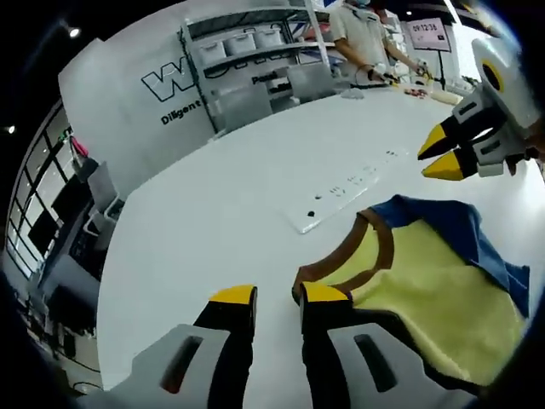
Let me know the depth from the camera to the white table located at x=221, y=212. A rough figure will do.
31 cm
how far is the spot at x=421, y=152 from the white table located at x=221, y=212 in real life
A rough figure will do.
31 cm
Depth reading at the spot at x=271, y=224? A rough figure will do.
26 cm
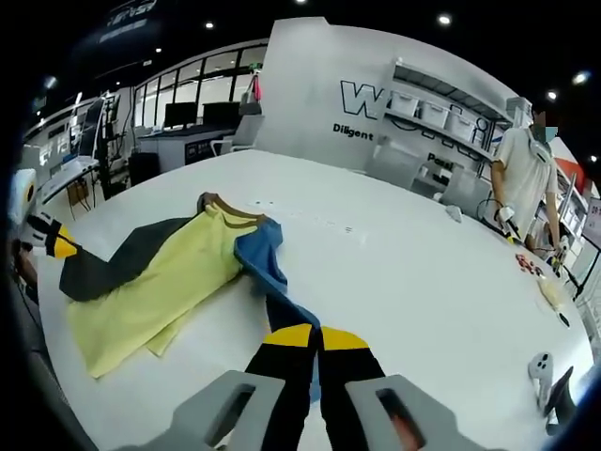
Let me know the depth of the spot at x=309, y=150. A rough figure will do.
251 cm
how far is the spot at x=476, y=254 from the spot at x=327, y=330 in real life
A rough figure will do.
64 cm
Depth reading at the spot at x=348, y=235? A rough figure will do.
42 cm
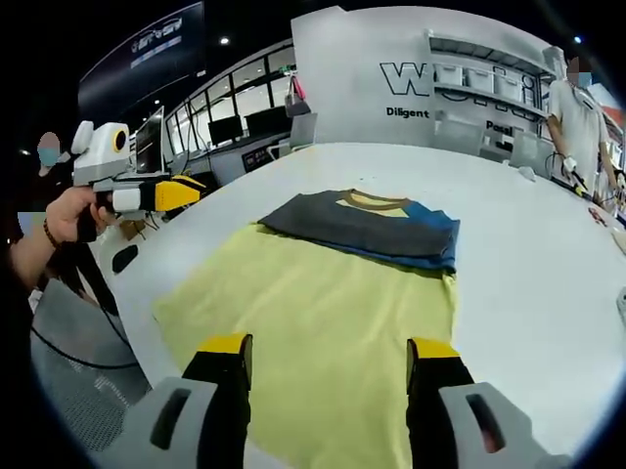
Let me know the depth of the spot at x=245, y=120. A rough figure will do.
341 cm
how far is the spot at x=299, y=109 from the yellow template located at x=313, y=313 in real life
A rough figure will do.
268 cm
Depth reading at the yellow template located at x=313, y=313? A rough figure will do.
21 cm
